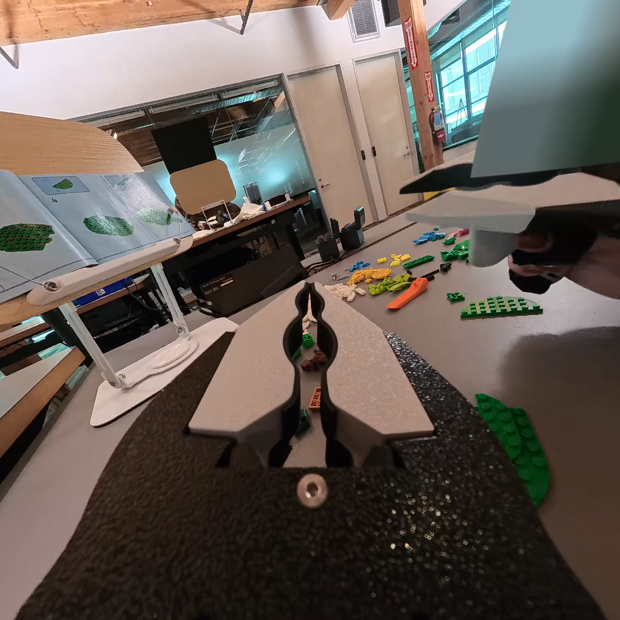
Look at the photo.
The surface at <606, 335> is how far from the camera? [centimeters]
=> 19 centimeters.
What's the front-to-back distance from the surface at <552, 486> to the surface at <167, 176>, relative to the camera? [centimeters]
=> 326 centimeters.
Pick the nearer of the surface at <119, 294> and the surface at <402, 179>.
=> The surface at <119, 294>.
